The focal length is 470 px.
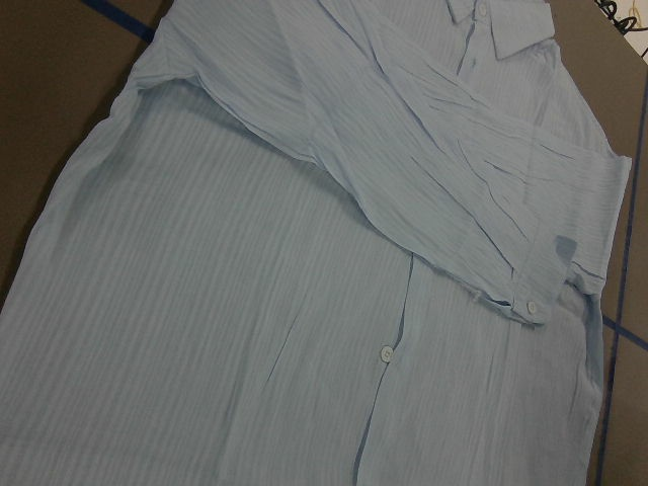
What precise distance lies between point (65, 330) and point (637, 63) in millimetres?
784

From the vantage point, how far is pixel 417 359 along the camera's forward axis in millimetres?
393

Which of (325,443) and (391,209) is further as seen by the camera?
(391,209)

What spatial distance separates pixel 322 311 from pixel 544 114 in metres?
0.366

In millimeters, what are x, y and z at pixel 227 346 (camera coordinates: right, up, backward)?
(-64, -66, -308)

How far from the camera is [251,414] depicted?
311 mm

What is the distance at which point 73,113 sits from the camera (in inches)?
10.87

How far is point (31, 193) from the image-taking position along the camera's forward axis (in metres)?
0.261

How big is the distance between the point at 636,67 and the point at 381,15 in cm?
47.3

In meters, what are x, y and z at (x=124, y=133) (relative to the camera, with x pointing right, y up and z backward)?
(-0.123, 0.069, -0.288)

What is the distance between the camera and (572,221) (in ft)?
1.752

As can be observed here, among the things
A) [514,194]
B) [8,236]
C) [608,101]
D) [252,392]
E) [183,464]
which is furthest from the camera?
[608,101]

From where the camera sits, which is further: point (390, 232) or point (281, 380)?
point (390, 232)

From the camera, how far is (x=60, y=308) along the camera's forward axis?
26.1 centimetres

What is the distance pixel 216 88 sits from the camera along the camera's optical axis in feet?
1.060

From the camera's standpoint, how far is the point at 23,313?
25.1cm

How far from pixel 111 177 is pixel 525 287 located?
1.284ft

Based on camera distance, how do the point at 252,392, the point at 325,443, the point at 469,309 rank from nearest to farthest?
the point at 252,392 → the point at 325,443 → the point at 469,309

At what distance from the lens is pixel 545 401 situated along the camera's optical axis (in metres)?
0.477

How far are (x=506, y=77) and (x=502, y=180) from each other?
11.6cm

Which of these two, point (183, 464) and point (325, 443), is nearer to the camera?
point (183, 464)

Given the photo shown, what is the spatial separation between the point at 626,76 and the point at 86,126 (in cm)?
68.9

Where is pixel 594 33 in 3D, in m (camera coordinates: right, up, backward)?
(0.354, 0.278, -0.613)
